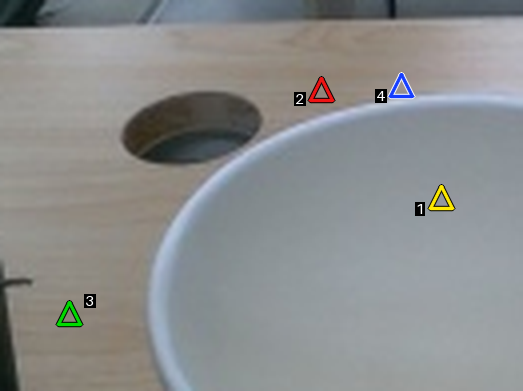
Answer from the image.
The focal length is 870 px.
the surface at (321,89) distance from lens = 33.0 centimeters
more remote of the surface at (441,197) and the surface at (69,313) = the surface at (69,313)
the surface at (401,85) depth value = 32.7 centimeters
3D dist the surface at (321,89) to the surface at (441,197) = 19.2 centimeters
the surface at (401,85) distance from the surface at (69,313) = 15.3 centimeters
